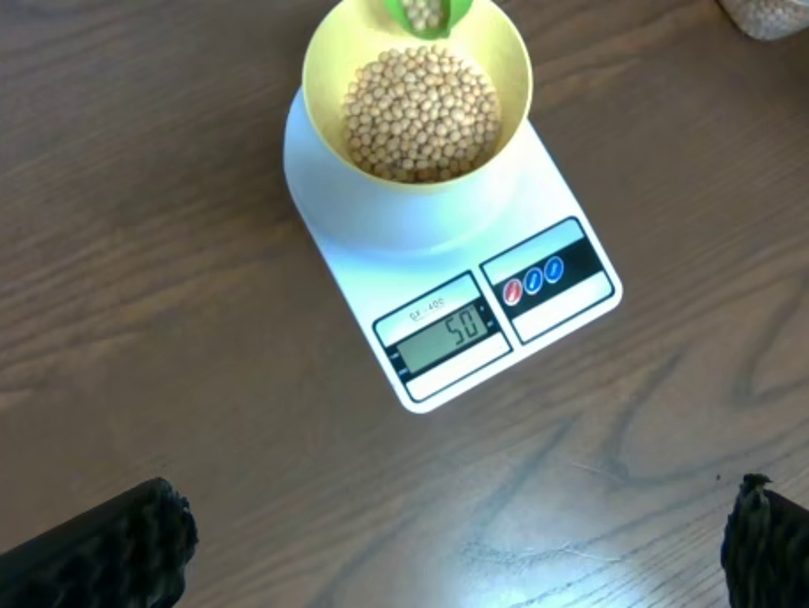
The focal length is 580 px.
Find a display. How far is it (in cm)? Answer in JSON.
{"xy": [456, 333], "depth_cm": 34.2}
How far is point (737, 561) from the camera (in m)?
0.098
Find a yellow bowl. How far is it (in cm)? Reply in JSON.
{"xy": [359, 32], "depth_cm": 32.0}
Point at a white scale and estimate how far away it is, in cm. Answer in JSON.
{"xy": [468, 290], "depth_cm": 34.3}
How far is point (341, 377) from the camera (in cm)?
35.3
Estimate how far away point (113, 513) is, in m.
0.080
